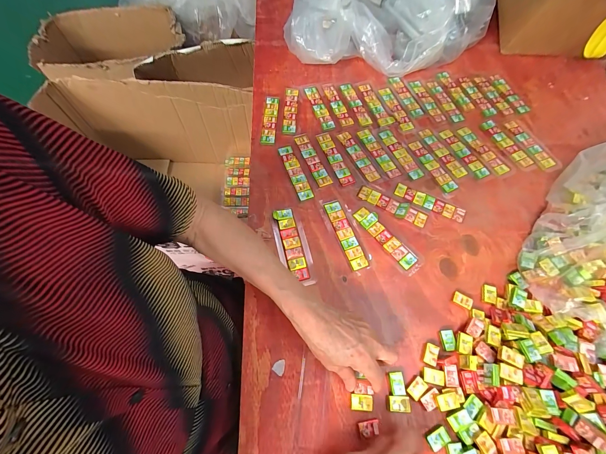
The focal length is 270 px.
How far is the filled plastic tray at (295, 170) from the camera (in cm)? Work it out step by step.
Opposite edges: (283, 146), (307, 199)
Actual span ≈ 10.3 cm
Apparent span = √((307 − 283)² + (199 − 146)²) = 58 px
Depth = focal length × actual span / apparent span = 270 × 10.3 / 58 = 47.9 cm
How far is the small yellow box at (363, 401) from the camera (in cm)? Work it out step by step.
Opposite edges: (350, 402), (373, 402)
Actual span ≈ 2.8 cm
Apparent span = 373 − 350 = 23 px
Depth = focal length × actual span / apparent span = 270 × 2.8 / 23 = 32.9 cm
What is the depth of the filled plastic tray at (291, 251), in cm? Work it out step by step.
Opposite edges: (282, 209), (304, 285)
Actual span ≈ 12.3 cm
Apparent span = √((304 − 282)² + (285 − 209)²) = 79 px
Depth = focal length × actual span / apparent span = 270 × 12.3 / 79 = 42.0 cm
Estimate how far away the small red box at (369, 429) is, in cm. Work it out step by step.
Opposite edges: (358, 428), (379, 428)
Actual span ≈ 2.5 cm
Apparent span = 379 − 358 = 21 px
Depth = focal length × actual span / apparent span = 270 × 2.5 / 21 = 32.1 cm
